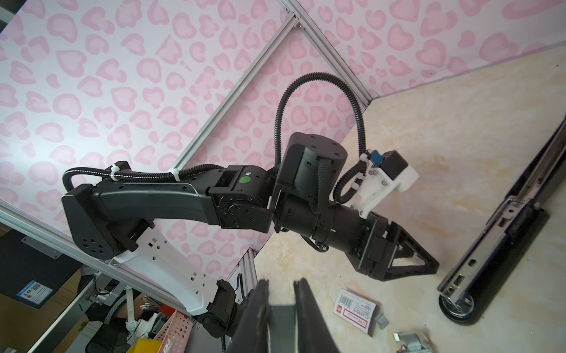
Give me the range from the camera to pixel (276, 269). 56.1 centimeters
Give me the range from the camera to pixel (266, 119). 74.1 centimeters
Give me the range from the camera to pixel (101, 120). 62.4 centimeters
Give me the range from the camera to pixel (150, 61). 62.8 centimeters
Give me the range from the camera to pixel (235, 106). 70.8 centimeters
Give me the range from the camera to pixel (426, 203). 33.5 centimeters
